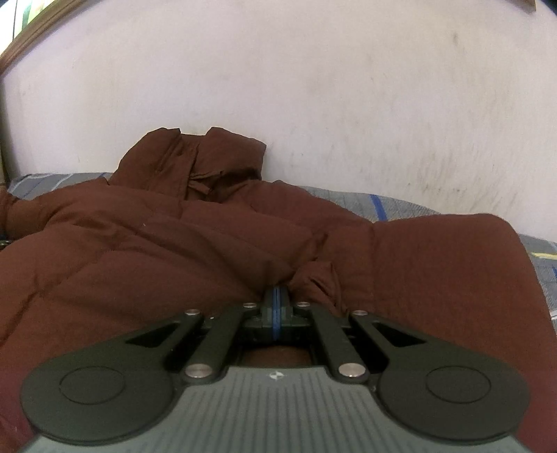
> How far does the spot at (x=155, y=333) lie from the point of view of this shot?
2.9 inches
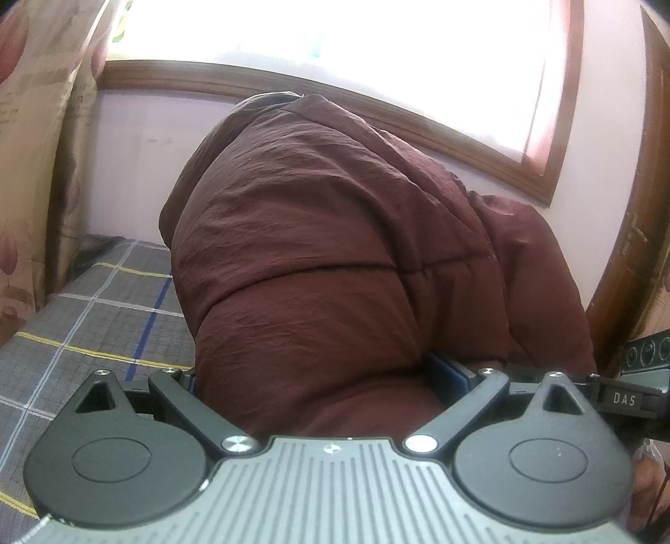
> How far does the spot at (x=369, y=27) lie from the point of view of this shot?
18.8 inches
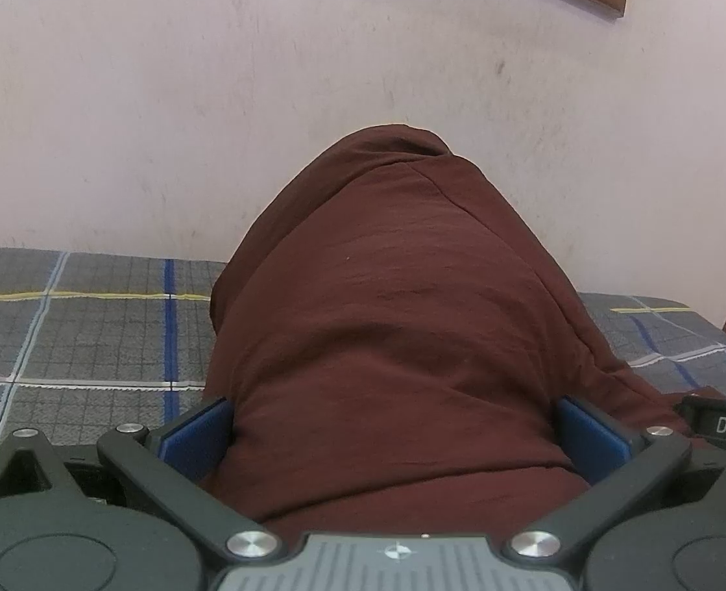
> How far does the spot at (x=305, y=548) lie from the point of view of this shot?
2.5 inches
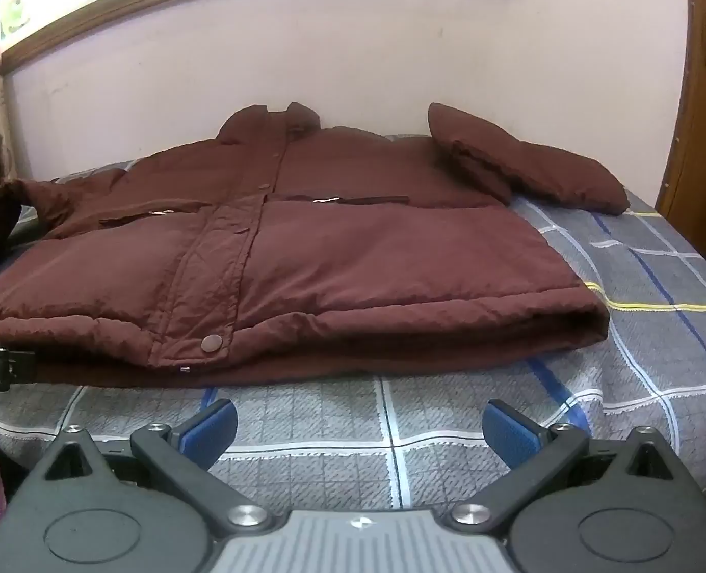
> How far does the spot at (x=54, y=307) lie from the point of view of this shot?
8.6 inches
